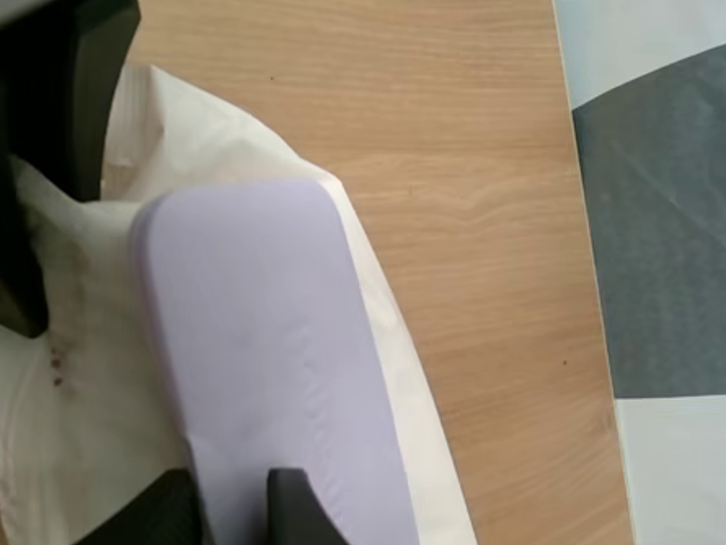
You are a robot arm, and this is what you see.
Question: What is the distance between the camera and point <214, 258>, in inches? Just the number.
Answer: 4.6

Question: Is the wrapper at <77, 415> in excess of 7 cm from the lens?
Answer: Yes

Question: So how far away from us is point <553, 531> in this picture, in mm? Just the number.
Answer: 293

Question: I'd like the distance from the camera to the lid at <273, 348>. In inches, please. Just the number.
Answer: 4.8

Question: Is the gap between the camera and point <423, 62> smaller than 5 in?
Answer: No

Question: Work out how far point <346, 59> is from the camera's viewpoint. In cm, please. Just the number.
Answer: 26.1

